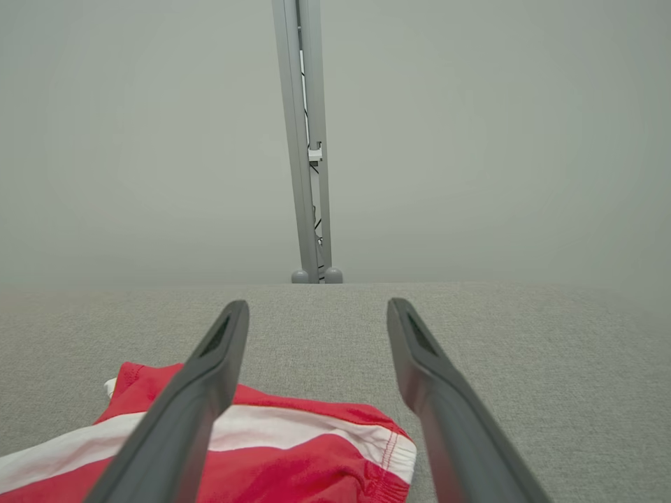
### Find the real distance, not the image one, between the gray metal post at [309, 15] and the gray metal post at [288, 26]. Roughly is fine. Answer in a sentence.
distance from the gray metal post at [309, 15] to the gray metal post at [288, 26] is roughly 38 mm

